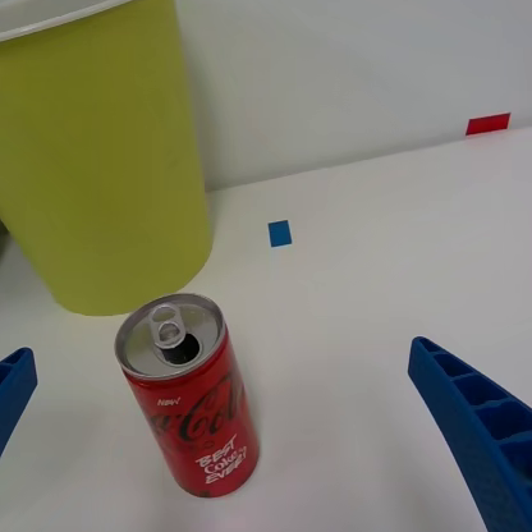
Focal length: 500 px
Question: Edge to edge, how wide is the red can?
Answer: 4.8 cm

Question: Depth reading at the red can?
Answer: 21.9 cm

